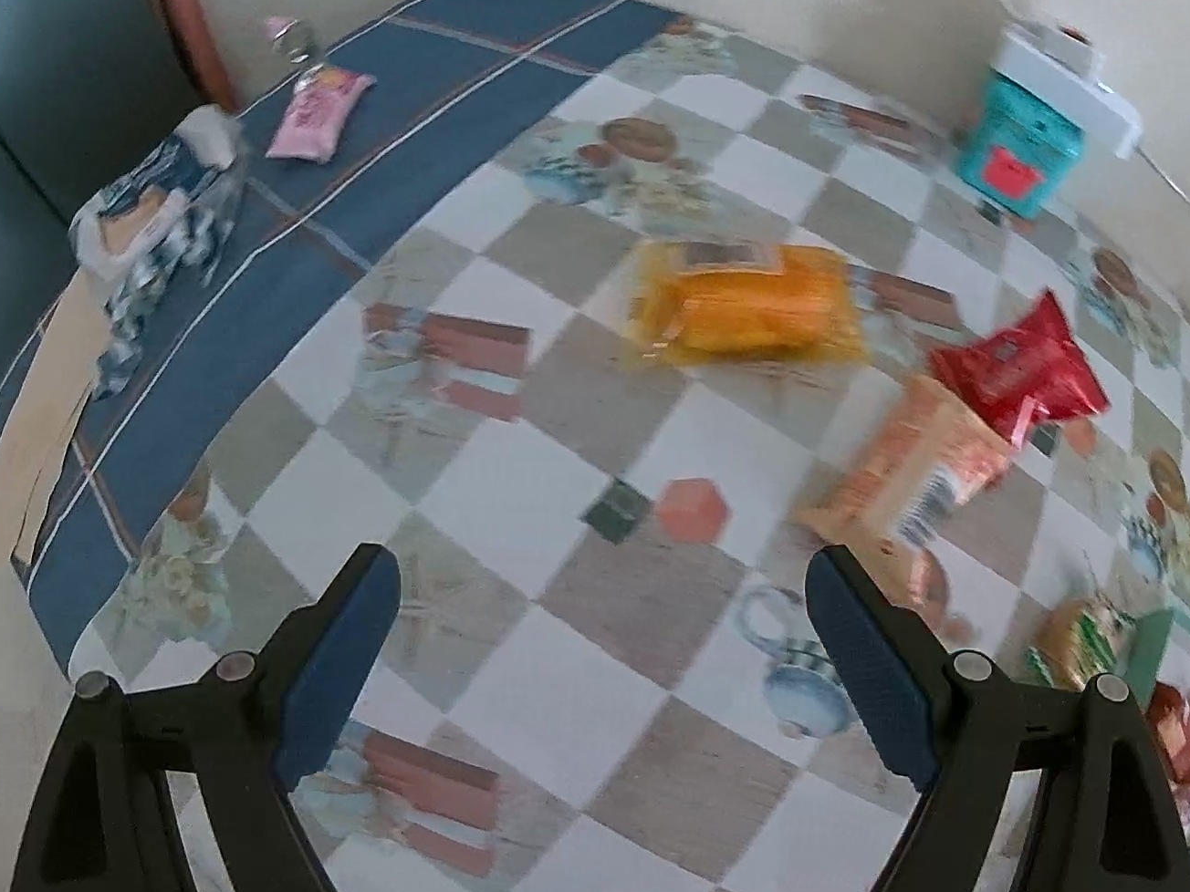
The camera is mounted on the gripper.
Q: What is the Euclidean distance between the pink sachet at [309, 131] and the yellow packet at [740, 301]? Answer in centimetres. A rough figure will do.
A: around 31 cm
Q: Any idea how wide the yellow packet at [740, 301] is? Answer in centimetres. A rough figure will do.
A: around 5 cm
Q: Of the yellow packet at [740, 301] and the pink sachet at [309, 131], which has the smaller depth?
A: the yellow packet
